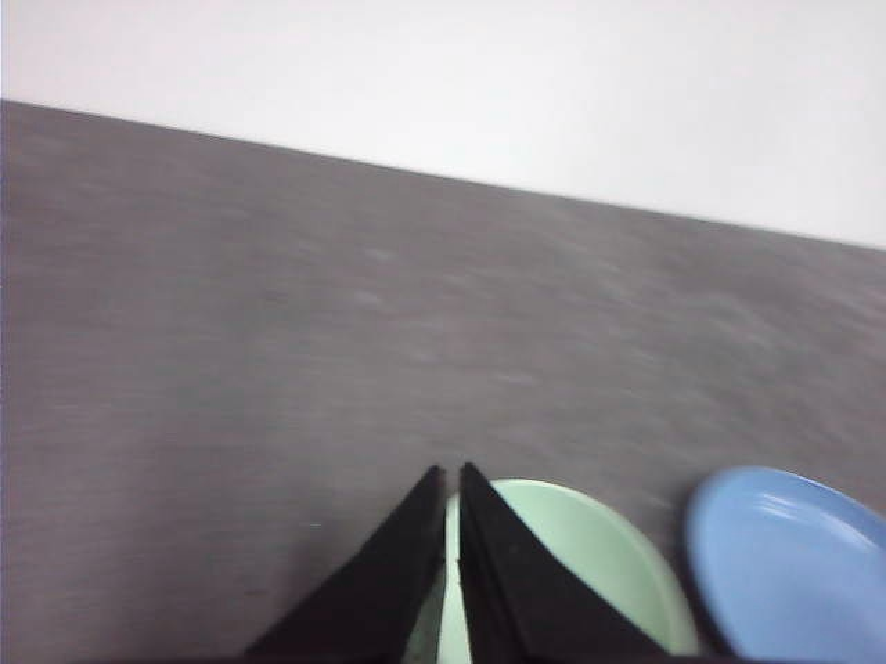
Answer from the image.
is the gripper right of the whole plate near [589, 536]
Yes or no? no
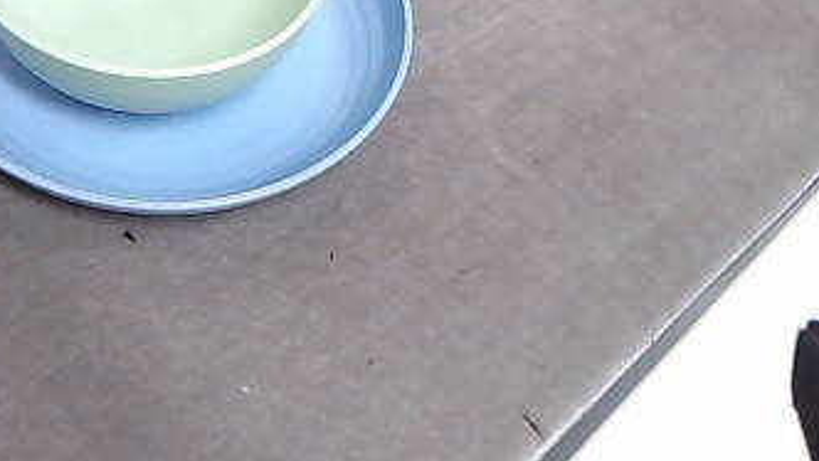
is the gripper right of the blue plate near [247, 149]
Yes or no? yes
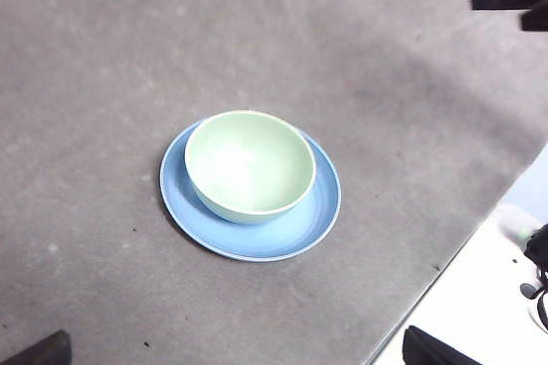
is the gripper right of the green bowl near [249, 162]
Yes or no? no
